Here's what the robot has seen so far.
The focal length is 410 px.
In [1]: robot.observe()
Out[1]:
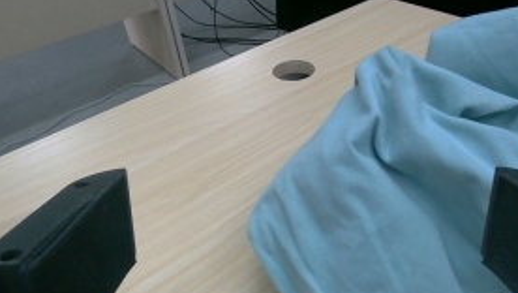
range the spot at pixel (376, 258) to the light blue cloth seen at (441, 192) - 4.9 cm
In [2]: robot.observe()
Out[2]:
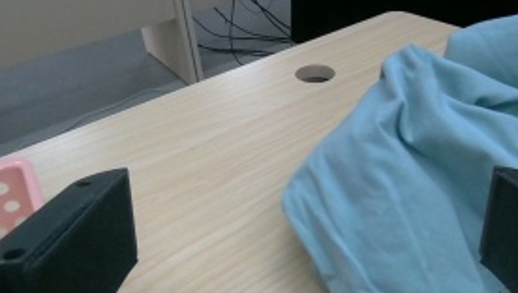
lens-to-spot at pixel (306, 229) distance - 24.6 cm
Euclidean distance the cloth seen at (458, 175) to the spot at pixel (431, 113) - 4.0 cm
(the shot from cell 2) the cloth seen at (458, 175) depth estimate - 23.2 cm
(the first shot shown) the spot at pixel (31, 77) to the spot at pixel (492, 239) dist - 233.1 cm
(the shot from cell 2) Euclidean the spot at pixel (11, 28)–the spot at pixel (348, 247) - 148.2 cm
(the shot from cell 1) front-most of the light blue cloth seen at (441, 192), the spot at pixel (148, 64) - the light blue cloth seen at (441, 192)
